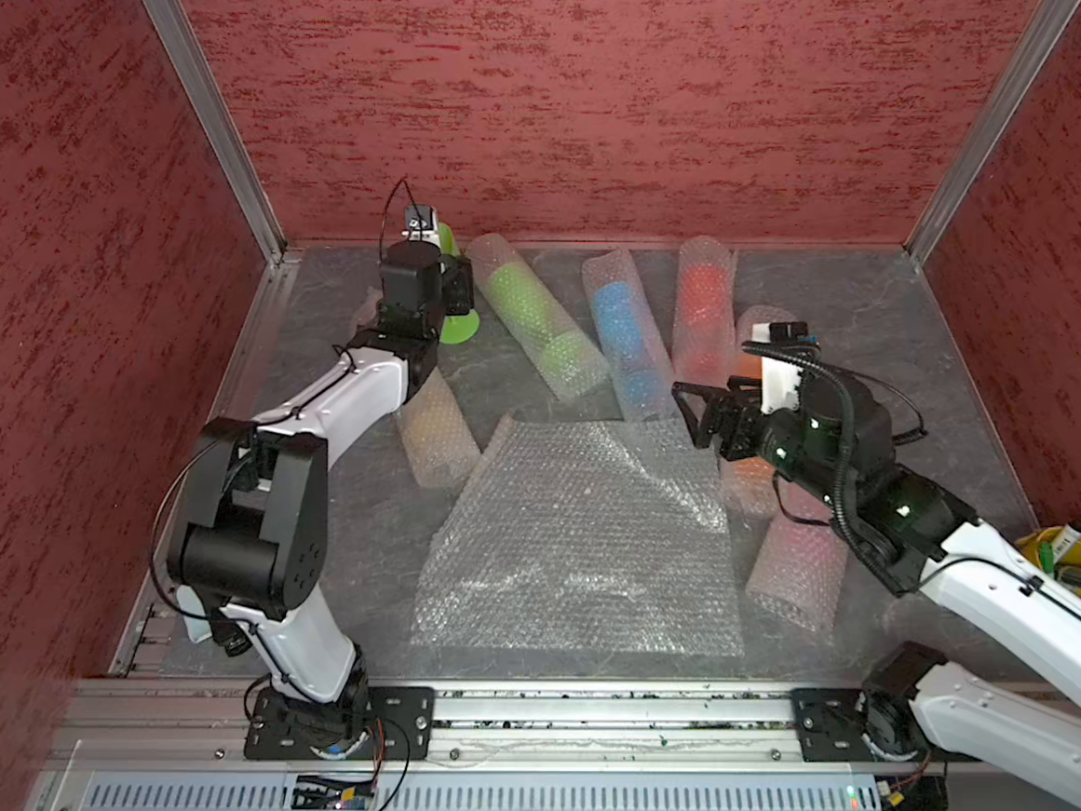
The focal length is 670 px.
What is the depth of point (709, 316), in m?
1.028
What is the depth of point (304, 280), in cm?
119.4
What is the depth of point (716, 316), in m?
1.019
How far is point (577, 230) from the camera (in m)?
1.245
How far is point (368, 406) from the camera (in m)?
0.617
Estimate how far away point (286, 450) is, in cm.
48.6
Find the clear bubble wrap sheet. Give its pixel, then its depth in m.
(556, 519), 0.906 m
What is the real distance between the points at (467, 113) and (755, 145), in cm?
46.0
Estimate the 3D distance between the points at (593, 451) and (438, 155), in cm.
53.7
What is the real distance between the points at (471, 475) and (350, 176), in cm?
56.4
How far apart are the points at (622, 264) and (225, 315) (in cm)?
65.2
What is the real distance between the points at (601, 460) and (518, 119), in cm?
53.4
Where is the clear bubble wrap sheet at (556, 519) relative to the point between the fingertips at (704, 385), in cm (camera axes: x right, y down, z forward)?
-17.1, 19.5, 13.7
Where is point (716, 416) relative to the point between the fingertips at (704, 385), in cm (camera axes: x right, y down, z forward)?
-0.8, 2.1, -9.6
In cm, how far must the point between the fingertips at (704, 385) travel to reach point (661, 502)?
24.0
